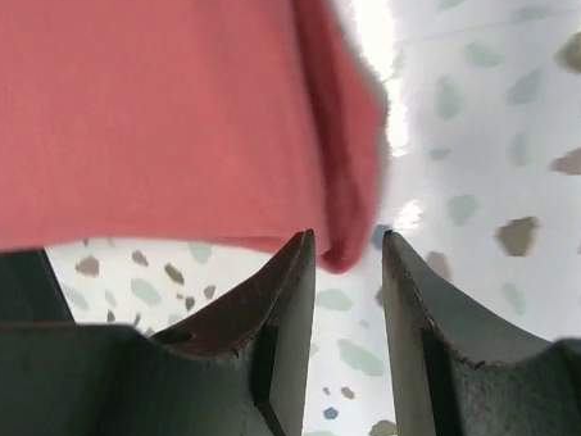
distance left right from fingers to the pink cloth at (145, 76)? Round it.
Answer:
3 inches to the left
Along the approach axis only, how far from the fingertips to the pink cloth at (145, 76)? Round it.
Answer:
3 inches
